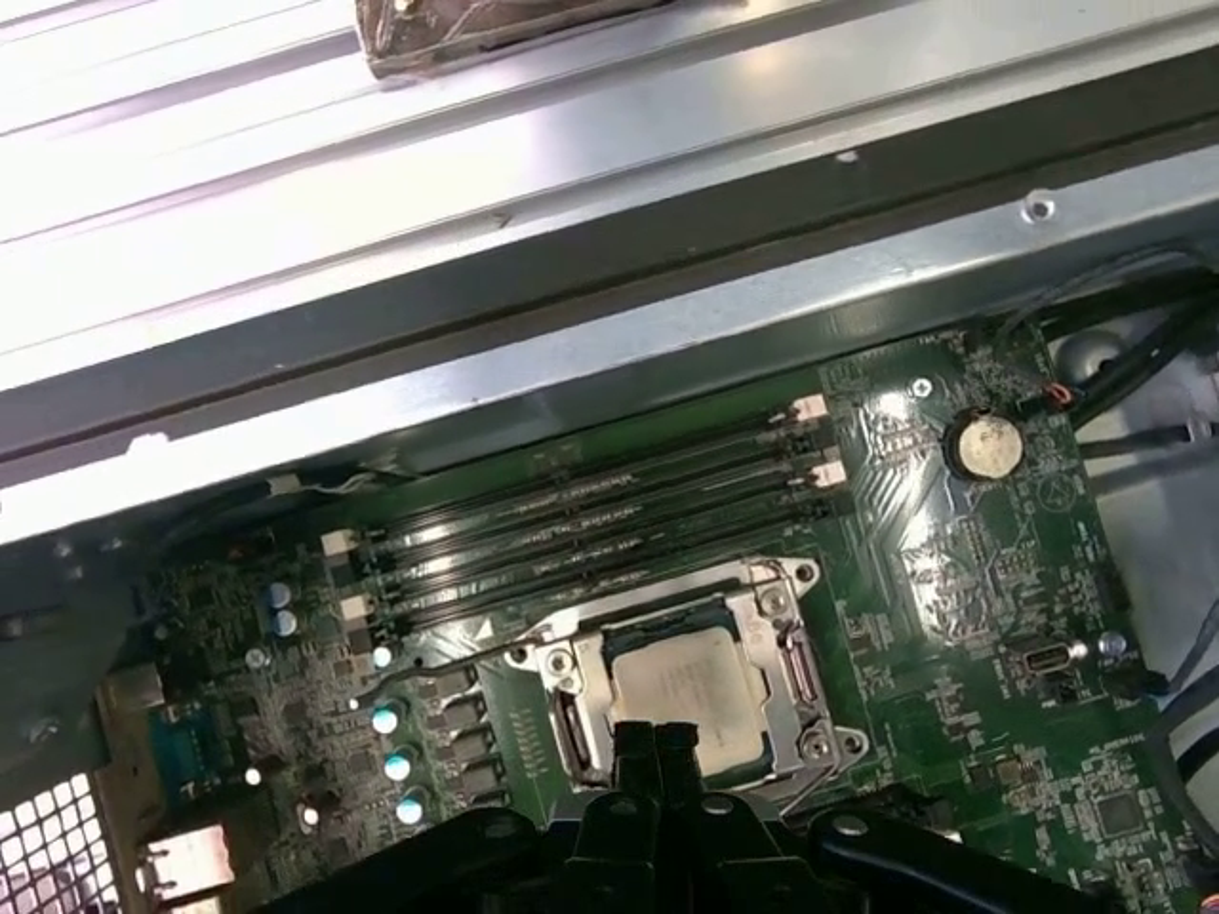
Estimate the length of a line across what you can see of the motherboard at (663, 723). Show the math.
Actual span ≈ 28.0 cm
Edge pixels: (228, 836), (1127, 605)
Span in the image = √((1127 − 228)² + (836 − 605)²) = 928 px
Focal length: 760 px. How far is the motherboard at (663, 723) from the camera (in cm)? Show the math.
Depth = focal length × actual span / span in the image = 760 × 28.0 / 928 = 22.9 cm
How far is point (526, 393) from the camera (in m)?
0.094
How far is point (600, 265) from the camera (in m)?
0.093
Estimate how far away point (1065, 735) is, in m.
0.236
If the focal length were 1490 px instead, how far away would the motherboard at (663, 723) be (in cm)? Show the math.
Depth = focal length × actual span / span in the image = 1490 × 28.0 / 928 = 45.0 cm
